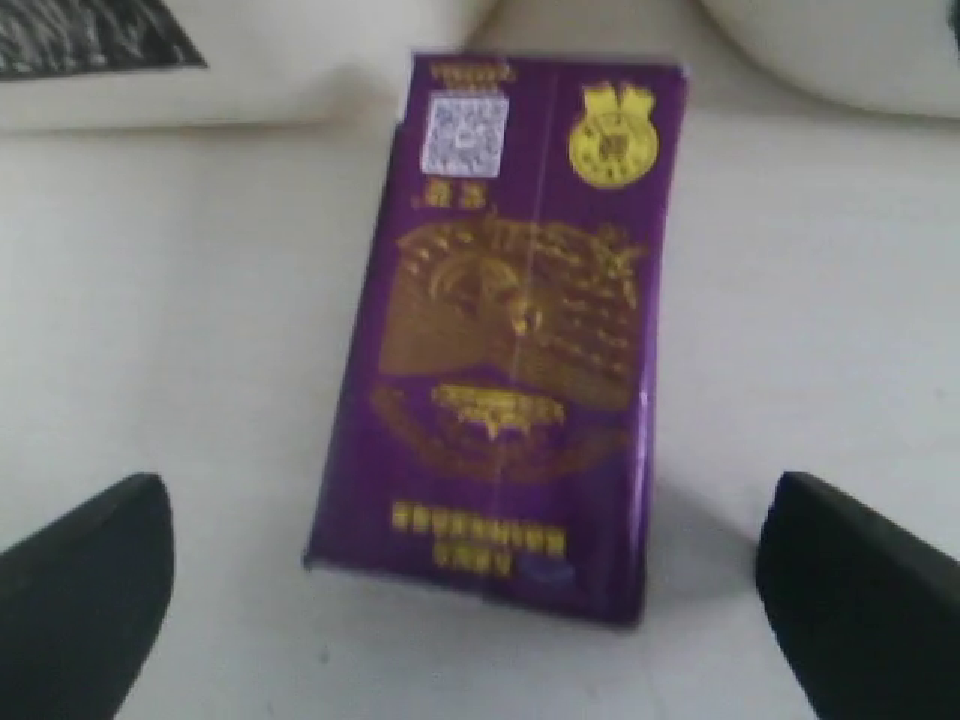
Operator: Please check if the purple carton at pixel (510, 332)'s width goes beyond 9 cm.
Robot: No
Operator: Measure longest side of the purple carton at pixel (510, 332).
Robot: around 8.3 cm
